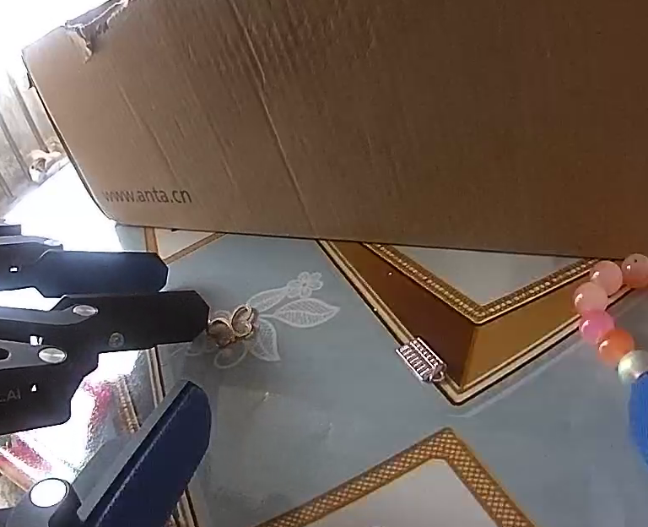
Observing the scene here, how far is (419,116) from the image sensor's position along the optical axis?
142 mm

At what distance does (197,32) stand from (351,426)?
0.131m

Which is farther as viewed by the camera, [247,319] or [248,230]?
[248,230]

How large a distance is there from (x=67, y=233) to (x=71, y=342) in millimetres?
195

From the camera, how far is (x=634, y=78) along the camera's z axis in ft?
0.336

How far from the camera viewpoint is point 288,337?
0.547 ft

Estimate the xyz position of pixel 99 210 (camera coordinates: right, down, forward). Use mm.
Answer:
(-144, -32, 309)

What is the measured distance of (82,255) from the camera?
184 millimetres

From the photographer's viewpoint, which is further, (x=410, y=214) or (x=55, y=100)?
(x=55, y=100)

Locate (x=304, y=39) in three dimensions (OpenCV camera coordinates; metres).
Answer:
(-0.007, -0.065, 0.142)

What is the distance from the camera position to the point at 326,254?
0.636ft

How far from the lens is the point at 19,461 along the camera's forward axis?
0.160 metres

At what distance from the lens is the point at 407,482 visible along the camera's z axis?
0.372ft

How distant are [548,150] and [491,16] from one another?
0.040 metres

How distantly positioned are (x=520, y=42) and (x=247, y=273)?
0.431 feet

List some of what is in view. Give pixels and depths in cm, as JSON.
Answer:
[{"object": "fruit-patterned table", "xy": [338, 440], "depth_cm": 13.0}, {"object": "small silver clasp", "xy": [421, 361], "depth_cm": 14.0}, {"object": "torn cardboard box", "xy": [421, 85], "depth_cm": 13.4}, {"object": "gold butterfly-shaped ornament", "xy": [235, 327], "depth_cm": 17.8}]

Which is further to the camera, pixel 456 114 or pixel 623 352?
pixel 456 114

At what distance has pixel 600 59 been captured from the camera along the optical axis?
10.4 centimetres
